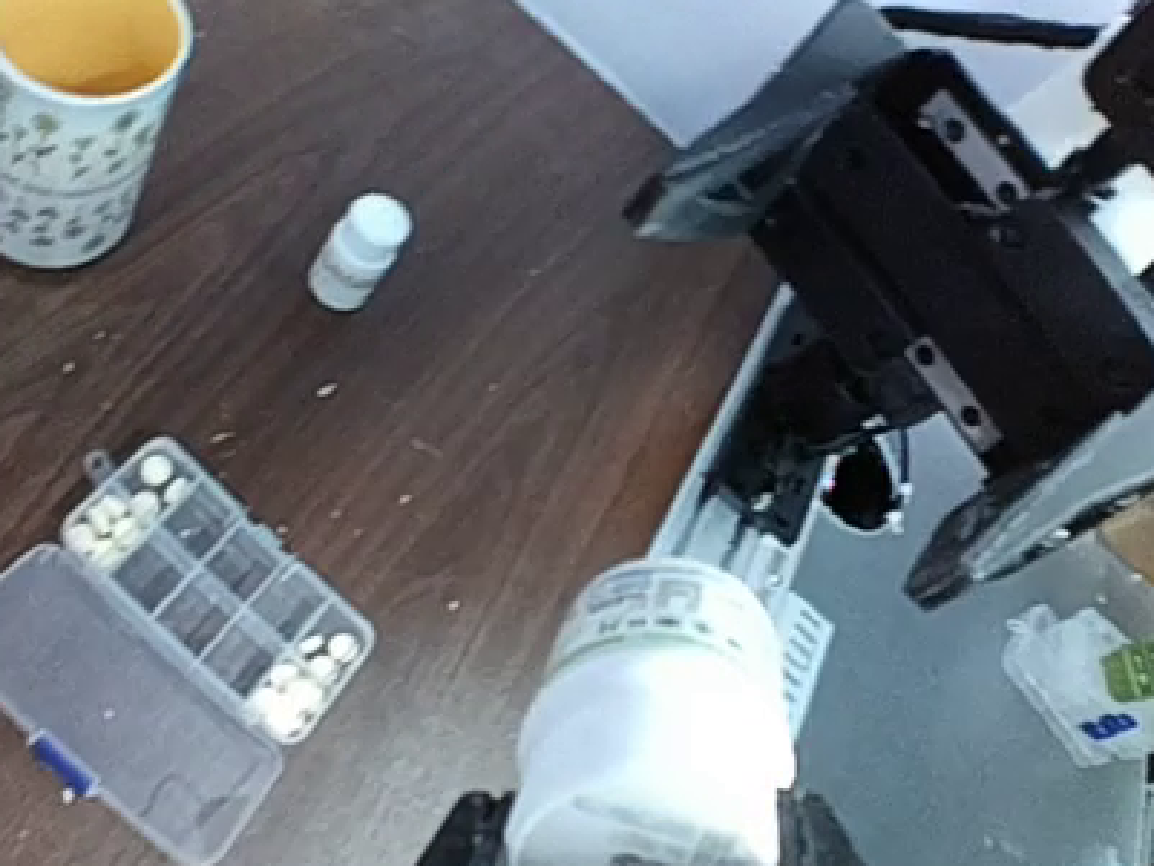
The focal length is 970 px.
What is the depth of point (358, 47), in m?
0.578
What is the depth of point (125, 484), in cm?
36.3
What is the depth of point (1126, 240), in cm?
26.7
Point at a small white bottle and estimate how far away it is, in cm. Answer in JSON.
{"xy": [364, 248], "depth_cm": 44.3}
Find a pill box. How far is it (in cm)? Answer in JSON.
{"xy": [159, 643], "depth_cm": 33.9}
